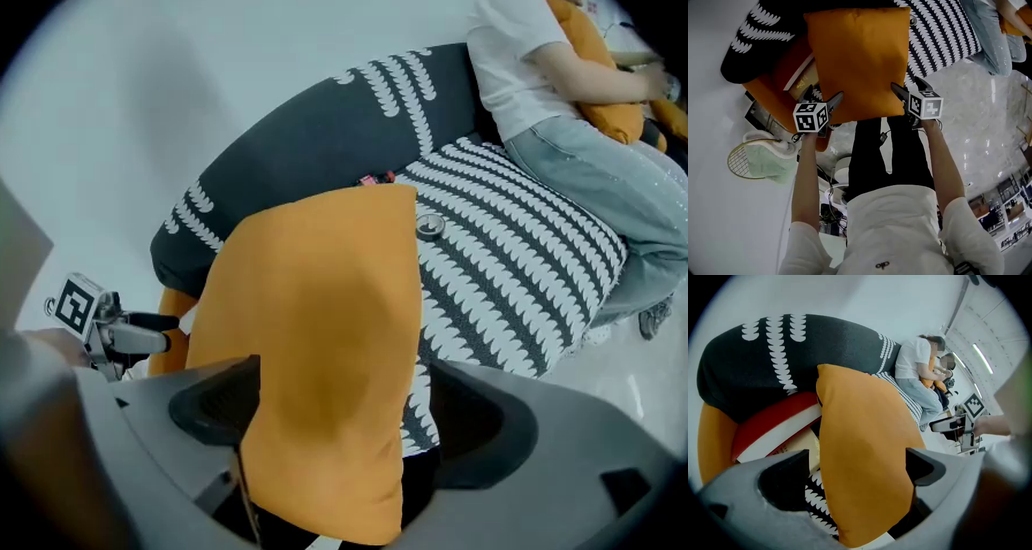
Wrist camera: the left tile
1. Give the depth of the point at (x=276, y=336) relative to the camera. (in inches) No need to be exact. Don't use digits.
Seven inches.
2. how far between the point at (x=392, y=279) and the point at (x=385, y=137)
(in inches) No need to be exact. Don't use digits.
Sixteen inches.
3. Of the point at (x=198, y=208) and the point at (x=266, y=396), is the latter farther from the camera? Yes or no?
No.
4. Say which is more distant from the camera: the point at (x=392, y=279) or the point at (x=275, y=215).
The point at (x=275, y=215).
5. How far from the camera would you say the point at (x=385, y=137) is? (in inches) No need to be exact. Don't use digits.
Fifteen inches.
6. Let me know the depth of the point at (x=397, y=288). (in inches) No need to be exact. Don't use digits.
Eight inches.
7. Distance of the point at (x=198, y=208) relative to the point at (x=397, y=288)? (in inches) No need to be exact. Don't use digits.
Twenty inches.
